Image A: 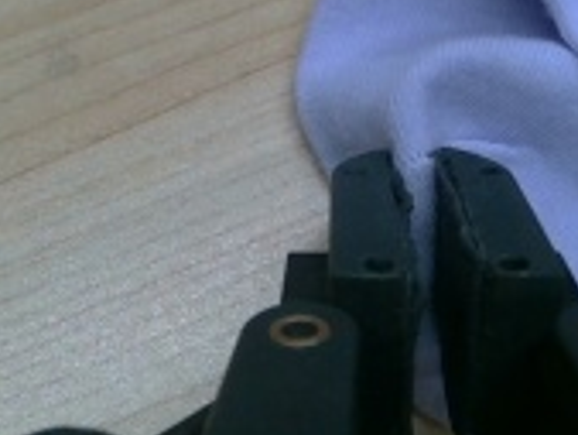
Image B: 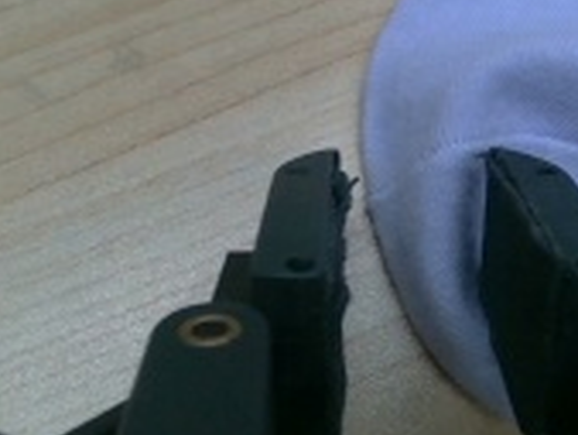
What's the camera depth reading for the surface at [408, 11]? 4.9 inches.
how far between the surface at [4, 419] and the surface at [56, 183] 1.4 inches.
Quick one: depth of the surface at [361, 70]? 4.9 inches.
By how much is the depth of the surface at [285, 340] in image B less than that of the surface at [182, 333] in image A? 1.5 inches.
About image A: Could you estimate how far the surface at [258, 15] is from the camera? 5.0 inches.
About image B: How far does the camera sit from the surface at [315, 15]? 5.0 inches.
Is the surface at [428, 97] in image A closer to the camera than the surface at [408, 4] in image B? Yes.
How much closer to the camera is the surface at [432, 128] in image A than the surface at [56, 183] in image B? 1.0 inches.
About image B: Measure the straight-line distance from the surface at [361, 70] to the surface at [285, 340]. 2.5 inches.
